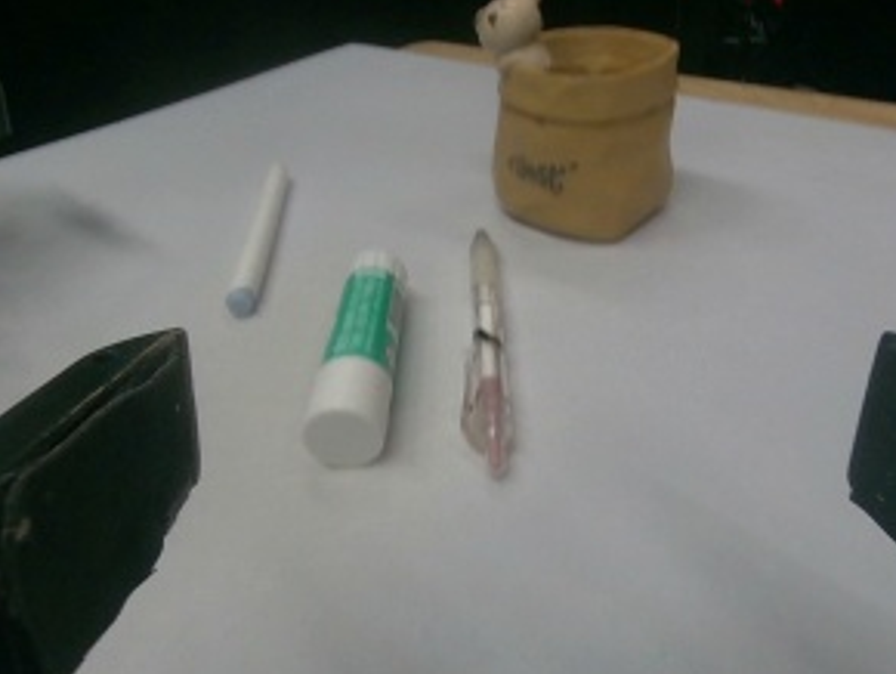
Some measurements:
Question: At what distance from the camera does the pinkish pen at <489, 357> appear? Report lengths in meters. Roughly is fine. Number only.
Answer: 0.25

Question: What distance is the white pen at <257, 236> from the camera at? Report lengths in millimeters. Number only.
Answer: 331

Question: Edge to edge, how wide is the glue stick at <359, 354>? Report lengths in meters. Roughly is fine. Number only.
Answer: 0.02

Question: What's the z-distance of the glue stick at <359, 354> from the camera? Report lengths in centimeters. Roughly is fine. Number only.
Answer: 22

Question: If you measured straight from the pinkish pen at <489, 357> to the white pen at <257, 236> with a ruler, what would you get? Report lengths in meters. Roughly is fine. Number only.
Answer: 0.15

